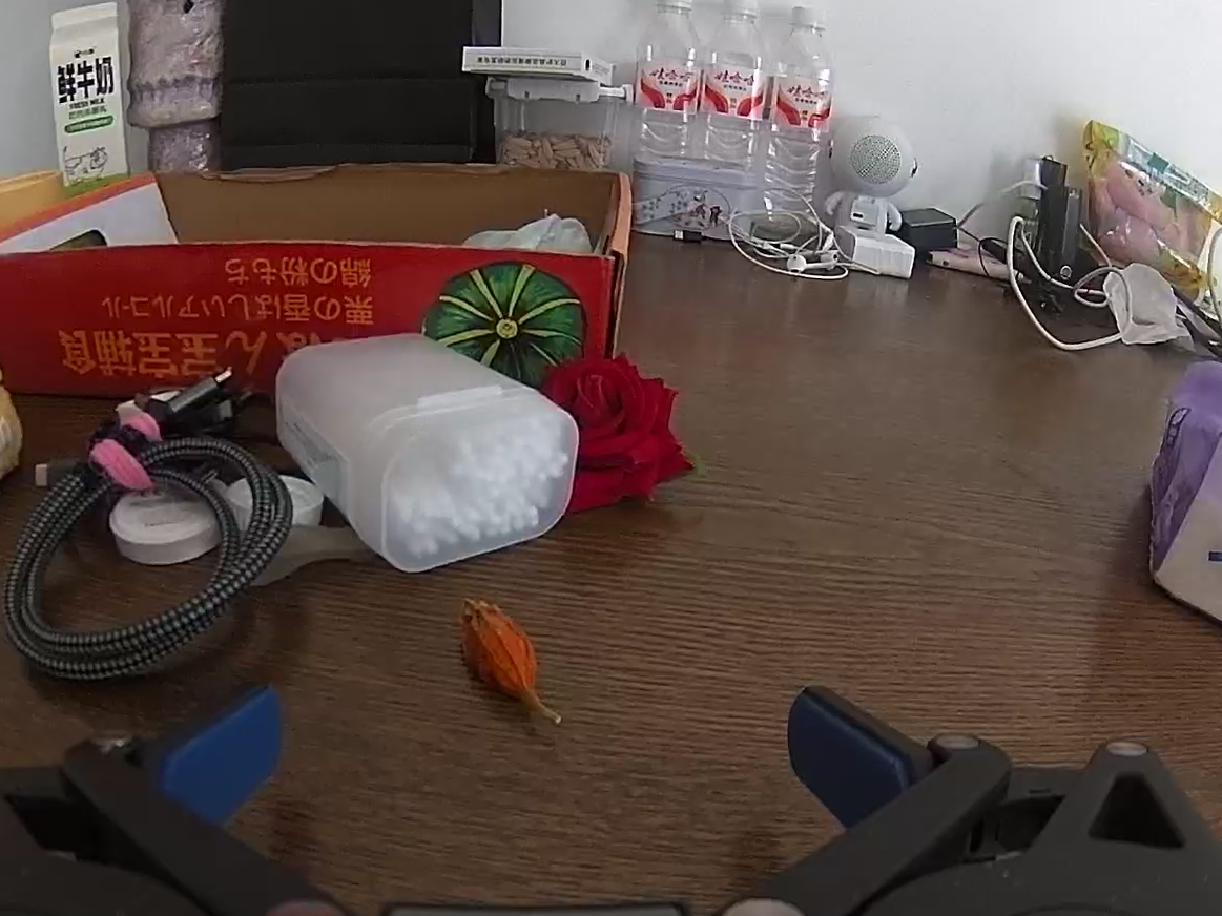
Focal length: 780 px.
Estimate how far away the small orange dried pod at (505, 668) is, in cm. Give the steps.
Physical size ≈ 1.5 cm
Opposite edges: (487, 687), (532, 642)
Size in pixels = √((532 − 487)² + (687 − 642)²) = 64 px
Distance = focal length × physical size / size in pixels = 780 × 1.5 / 64 = 18.3 cm
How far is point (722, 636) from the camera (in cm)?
20.6
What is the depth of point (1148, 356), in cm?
50.6
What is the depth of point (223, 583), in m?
0.178
